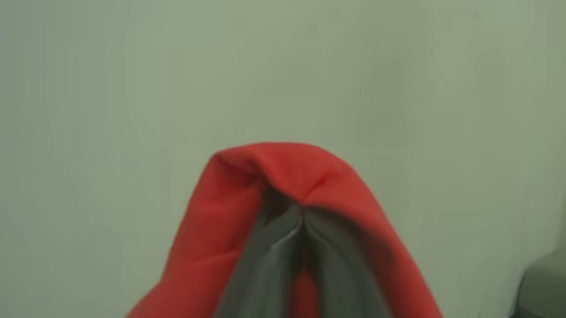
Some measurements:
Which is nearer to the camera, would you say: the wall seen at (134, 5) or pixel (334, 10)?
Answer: the wall seen at (134, 5)
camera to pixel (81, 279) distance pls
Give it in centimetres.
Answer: 41.5cm
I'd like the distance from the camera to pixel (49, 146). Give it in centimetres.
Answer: 37.4cm
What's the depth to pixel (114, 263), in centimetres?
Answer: 42.8cm
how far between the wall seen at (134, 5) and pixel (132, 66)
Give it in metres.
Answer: 0.061m
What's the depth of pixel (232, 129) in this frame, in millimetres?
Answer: 484mm
